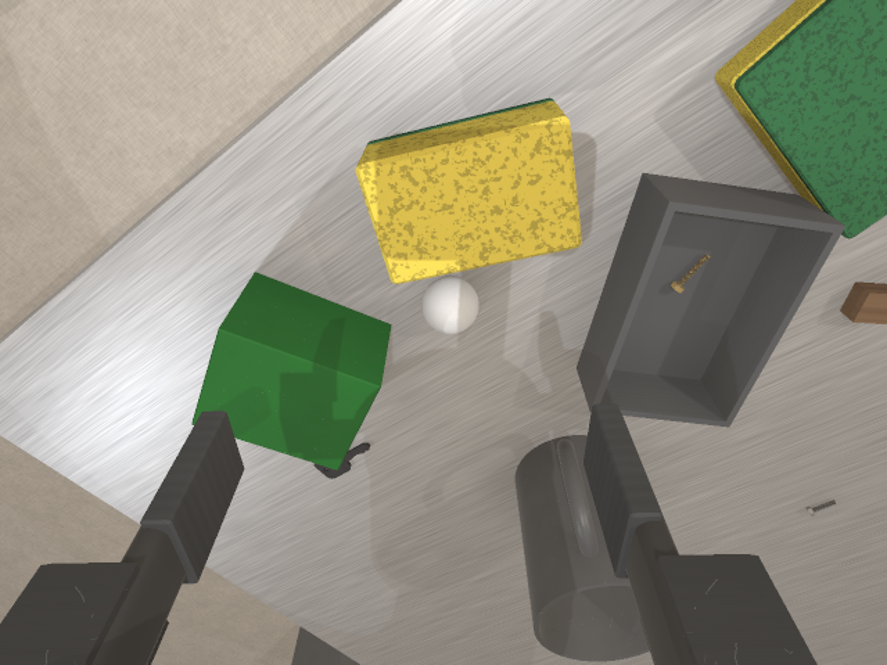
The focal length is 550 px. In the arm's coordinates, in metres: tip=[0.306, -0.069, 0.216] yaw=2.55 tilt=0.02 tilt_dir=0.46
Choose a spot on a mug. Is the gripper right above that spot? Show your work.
Mug: pixel (571, 563)
Going straight down, the gripper lands at: (430, 210)
Offset right in the image ≈ 0.071 m
Offset up in the image ≈ -0.183 m
Image right, in the arm's axes = (cos(yaw), sin(yaw)) = (cos(2.55), sin(2.55)) = (-0.830, 0.558)
Image up, in the arm's axes = (-sin(yaw), cos(yaw)) = (-0.558, -0.830)
Move = offset right × image right + offset up × image up = 0.071 × (-0.830, 0.558) + (-0.183) × (-0.558, -0.830) = (0.043, 0.192) m
Goal = tip + move = (0.306, -0.069) + (0.043, 0.192) = (0.349, 0.123) m
Length of the move = √(0.043² + 0.192²) = 0.197 m
Lined up (within 0.02 m)? 0.197 ≥ 0.02, so no
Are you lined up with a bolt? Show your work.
Bolt: pixel (689, 275)
Going straight down, the gripper lands at: (430, 210)
Offset right in the image ≈ 0.136 m
Offset up in the image ≈ -0.052 m
Image right, in the arm's axes = (cos(yaw), sin(yaw)) = (cos(2.55), sin(2.55)) = (-0.830, 0.558)
Image up, in the arm's axes = (-sin(yaw), cos(yaw)) = (-0.558, -0.830)
Move = offset right × image right + offset up × image up = 0.136 × (-0.830, 0.558) + (-0.052) × (-0.558, -0.830) = (-0.084, 0.119) m
Goal = tip + move = (0.306, -0.069) + (-0.084, 0.119) = (0.222, 0.050) m
Length of the move = √((-0.084)² + 0.119²) = 0.146 m
Lined up (within 0.02 m)? 0.146 ≥ 0.02, so no
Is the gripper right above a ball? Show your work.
Ball: pixel (449, 305)
Going straight down, the gripper lands at: (430, 210)
Offset right in the image ≈ 0.008 m
Offset up in the image ≈ -0.056 m
Image right, in the arm's axes = (cos(yaw), sin(yaw)) = (cos(2.55), sin(2.55)) = (-0.830, 0.558)
Image up, in the arm's axes = (-sin(yaw), cos(yaw)) = (-0.558, -0.830)
Move = offset right × image right + offset up × image up = 0.008 × (-0.830, 0.558) + (-0.056) × (-0.558, -0.830) = (0.025, 0.051) m
Goal = tip + move = (0.306, -0.069) + (0.025, 0.051) = (0.331, -0.018) m
Length of the move = √(0.025² + 0.051²) = 0.057 m
Lined up (within 0.02 m)? 0.057 ≥ 0.02, so no
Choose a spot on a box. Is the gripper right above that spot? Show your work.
Box: pixel (294, 371)
Going straight down, the gripper lands at: (430, 210)
Offset right in the image ≈ -0.069 m
Offset up in the image ≈ -0.075 m
Image right, in the arm's axes = (cos(yaw), sin(yaw)) = (cos(2.55), sin(2.55)) = (-0.830, 0.558)
Image up, in the arm's axes = (-sin(yaw), cos(yaw)) = (-0.558, -0.830)
Move = offset right × image right + offset up × image up = -0.069 × (-0.830, 0.558) + (-0.075) × (-0.558, -0.830) = (0.099, 0.024) m
Goal = tip + move = (0.306, -0.069) + (0.099, 0.024) = (0.405, -0.045) m
Length of the move = √(0.099² + 0.024²) = 0.102 m
Lined up (within 0.02 m)? 0.102 ≥ 0.02, so no
